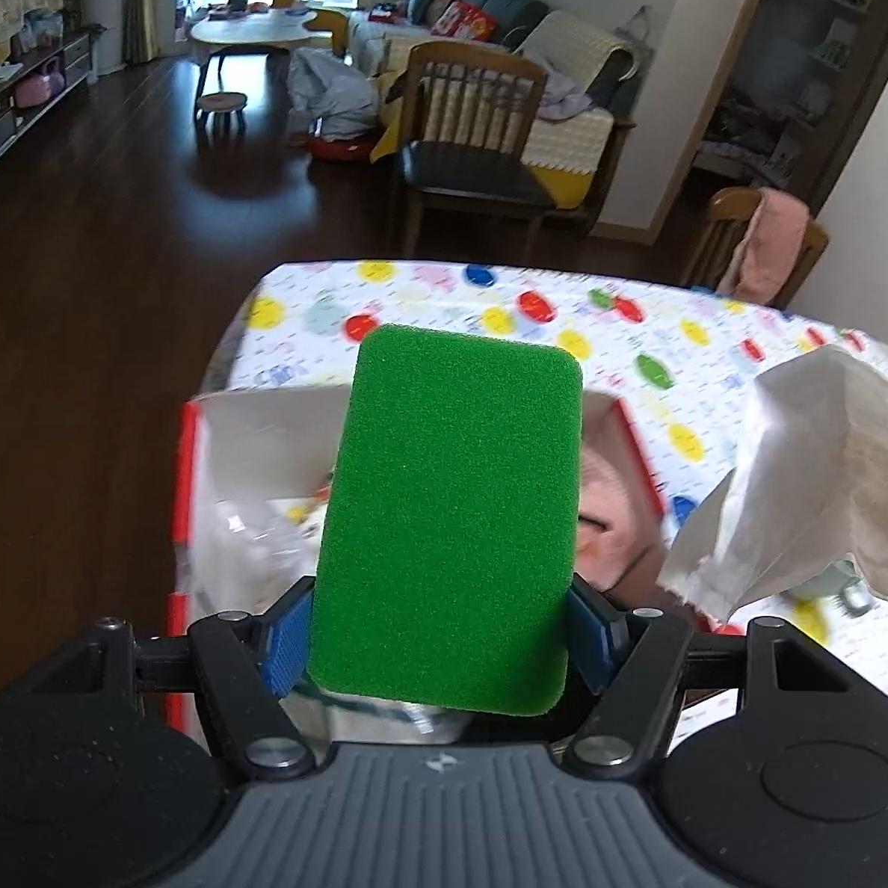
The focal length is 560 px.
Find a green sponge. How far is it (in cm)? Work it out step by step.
Position in the image: (453, 516)
Endpoints: (429, 705), (479, 336)
Size in pixels = √((479 − 429)² + (705 − 336)²) = 372 px
Actual size ≈ 9.2 cm
Distance from the camera = focal length × actual size ÷ size in pixels = 560 × 9.2 ÷ 372 = 13.8 cm
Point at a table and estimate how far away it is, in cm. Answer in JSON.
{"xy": [706, 328], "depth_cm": 63.8}
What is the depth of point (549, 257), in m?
1.98
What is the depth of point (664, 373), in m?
0.56
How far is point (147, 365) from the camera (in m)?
1.33
